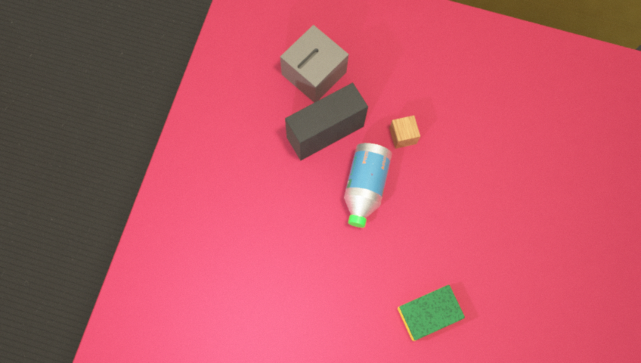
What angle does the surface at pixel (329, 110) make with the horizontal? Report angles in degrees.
0
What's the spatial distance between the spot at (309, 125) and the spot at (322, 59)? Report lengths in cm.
14.1
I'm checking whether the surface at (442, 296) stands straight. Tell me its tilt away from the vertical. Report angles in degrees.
90
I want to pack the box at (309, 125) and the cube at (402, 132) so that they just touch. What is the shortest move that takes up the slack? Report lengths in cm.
4.8
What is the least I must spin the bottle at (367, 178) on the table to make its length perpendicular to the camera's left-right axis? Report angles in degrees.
11
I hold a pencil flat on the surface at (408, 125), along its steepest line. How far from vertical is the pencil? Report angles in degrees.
90
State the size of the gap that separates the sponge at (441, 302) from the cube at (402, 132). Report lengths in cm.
26.5
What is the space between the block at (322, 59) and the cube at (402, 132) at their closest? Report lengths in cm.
13.5
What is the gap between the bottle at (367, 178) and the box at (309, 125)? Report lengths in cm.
3.5
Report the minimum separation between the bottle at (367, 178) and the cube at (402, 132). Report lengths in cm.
2.5
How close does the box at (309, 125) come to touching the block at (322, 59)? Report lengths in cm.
3.3
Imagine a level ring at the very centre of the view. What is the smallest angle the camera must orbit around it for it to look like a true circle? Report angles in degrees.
16
